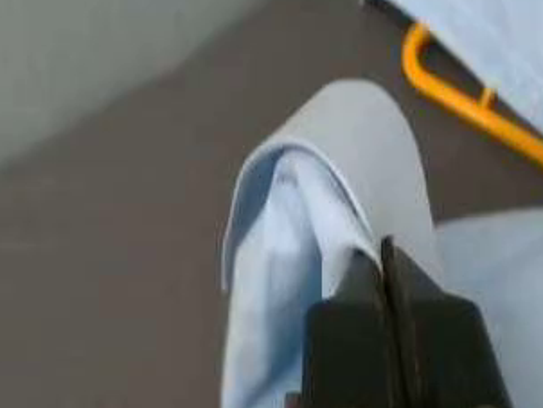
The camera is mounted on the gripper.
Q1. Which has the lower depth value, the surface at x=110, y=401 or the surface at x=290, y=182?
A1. The surface at x=290, y=182.

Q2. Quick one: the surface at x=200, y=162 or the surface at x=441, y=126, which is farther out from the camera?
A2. The surface at x=200, y=162.

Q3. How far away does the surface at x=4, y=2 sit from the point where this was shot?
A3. 47.6 centimeters.

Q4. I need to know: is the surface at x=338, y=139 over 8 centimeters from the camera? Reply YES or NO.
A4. YES.

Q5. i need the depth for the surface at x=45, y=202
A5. 50.8 centimeters.

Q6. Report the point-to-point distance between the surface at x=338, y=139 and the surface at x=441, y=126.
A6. 26.4 centimeters.

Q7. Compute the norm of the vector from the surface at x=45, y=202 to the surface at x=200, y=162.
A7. 13.7 centimeters.

